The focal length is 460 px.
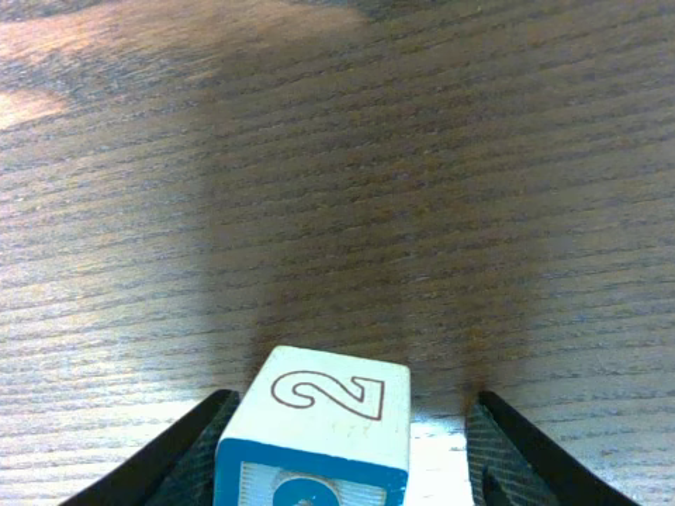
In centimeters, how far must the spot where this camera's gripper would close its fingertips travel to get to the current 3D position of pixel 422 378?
1.8

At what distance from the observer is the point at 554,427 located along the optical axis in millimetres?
95

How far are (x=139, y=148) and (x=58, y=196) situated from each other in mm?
22

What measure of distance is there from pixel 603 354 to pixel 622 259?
0.066 feet

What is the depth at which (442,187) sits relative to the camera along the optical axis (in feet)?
0.281

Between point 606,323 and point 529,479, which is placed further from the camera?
point 606,323

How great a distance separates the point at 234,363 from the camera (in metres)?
0.102

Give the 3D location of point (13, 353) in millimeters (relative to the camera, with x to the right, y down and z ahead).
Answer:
(-77, 24, 110)

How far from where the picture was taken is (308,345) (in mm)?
98

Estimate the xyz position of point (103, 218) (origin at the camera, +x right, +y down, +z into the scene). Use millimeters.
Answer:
(-49, -7, 98)

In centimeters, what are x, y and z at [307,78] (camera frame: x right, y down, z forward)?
(-0.6, -3.2, 8.4)

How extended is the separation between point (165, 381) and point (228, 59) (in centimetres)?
7.1

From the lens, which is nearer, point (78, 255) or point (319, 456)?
point (319, 456)

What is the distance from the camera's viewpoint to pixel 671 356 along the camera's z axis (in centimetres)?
8.7

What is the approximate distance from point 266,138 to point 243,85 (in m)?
0.011

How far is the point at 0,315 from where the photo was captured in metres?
0.108

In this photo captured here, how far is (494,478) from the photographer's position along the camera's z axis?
0.256 feet

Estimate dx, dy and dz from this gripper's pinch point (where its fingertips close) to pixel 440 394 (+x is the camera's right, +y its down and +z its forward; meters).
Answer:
(0.020, -0.004, 0.002)

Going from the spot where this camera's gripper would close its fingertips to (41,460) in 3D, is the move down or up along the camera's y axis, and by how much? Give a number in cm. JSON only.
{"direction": "down", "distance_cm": 1.9}

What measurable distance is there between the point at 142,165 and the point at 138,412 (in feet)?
0.192

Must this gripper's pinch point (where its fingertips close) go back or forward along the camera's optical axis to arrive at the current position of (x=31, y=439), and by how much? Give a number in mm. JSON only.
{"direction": "forward", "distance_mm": 21}

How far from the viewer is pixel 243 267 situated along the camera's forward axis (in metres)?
0.096

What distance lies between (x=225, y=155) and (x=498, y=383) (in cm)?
7.2

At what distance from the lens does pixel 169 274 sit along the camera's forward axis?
0.324 feet

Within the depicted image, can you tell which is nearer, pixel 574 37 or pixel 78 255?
pixel 574 37
